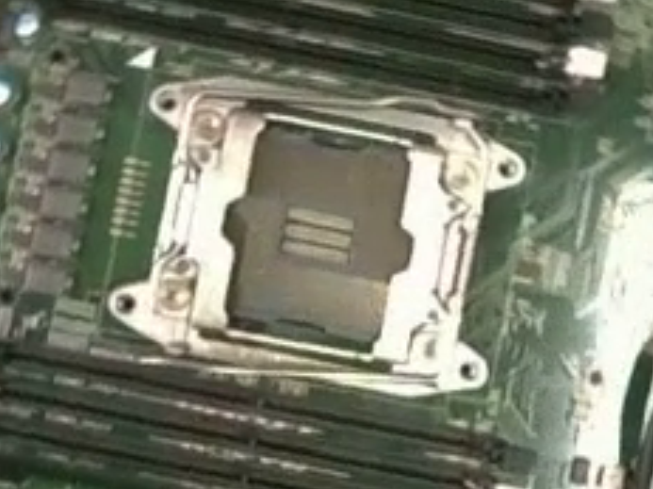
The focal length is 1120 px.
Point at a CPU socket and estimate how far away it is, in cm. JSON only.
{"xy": [318, 233], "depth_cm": 30.2}
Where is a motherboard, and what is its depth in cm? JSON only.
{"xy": [236, 247], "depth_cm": 30.2}
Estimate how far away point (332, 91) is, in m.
0.30
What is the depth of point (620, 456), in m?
0.30
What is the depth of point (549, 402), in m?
0.30
